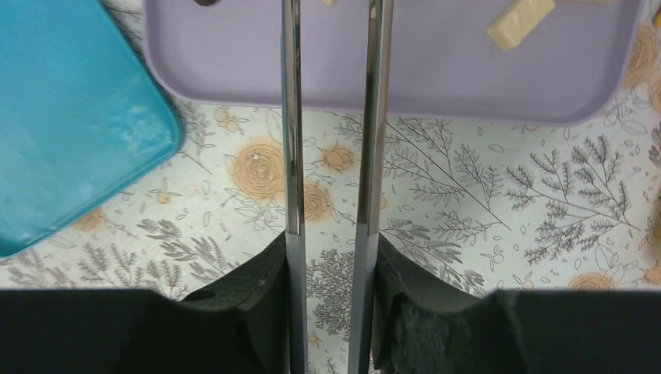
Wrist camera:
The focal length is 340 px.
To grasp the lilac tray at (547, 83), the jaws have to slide right.
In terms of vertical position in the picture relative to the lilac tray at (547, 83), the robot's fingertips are further down.
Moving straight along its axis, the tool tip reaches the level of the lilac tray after 11.9 centimeters.
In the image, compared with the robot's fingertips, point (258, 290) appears lower.
